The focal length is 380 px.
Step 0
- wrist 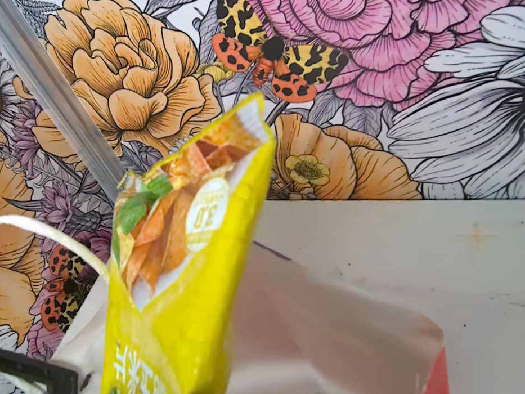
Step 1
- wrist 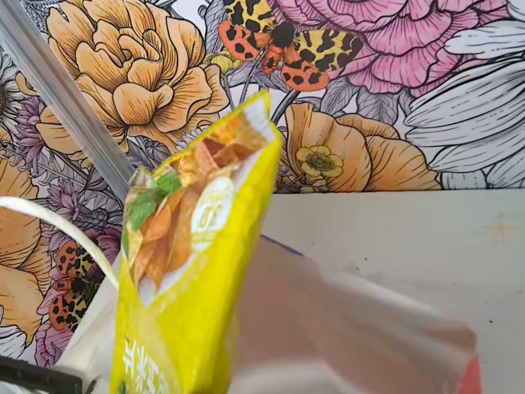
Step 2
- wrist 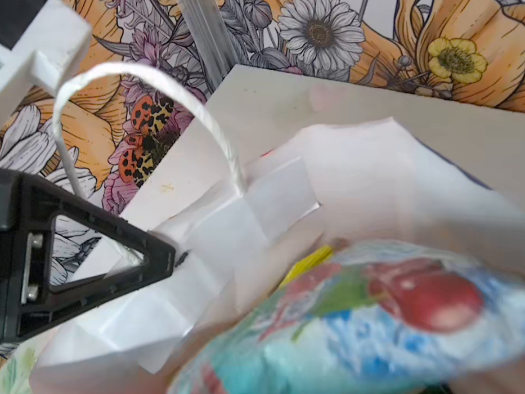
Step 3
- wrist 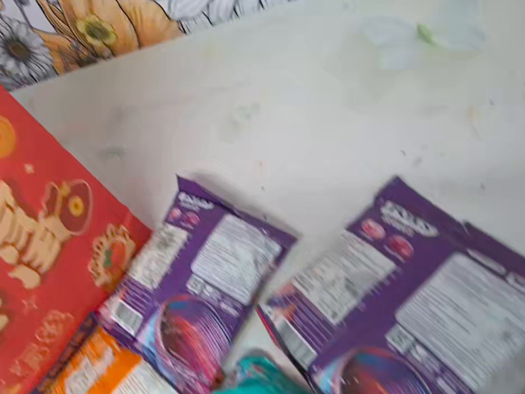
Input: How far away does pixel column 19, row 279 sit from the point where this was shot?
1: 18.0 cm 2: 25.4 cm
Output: 2
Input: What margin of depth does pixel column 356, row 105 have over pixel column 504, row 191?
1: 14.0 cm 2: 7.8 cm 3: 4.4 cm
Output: 2
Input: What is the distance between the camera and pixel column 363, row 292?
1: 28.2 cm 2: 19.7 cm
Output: 1
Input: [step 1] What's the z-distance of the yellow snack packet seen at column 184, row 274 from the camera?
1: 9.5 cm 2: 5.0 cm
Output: 1
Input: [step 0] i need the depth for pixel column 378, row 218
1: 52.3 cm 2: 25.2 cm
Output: 1
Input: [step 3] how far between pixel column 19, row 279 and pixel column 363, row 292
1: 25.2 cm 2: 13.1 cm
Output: 1
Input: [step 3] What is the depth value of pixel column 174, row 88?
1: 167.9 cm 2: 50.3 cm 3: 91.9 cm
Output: 2
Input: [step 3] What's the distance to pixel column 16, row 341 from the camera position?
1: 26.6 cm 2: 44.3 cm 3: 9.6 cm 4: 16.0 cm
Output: 1
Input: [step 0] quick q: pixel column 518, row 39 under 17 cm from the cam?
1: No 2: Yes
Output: 1
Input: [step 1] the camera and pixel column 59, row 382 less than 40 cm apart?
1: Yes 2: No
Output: 1
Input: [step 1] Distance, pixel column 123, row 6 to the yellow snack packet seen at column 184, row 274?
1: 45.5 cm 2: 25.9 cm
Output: 1
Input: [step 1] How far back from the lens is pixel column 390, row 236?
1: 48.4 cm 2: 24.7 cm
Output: 1
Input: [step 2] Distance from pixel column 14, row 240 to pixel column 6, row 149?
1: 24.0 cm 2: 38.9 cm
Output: 2
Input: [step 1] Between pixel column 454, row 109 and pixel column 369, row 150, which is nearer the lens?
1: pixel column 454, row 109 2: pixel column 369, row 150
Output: 1
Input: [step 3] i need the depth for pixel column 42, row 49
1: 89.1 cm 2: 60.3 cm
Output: 2
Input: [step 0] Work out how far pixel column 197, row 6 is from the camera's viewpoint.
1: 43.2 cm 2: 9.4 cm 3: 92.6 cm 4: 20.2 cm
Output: 1
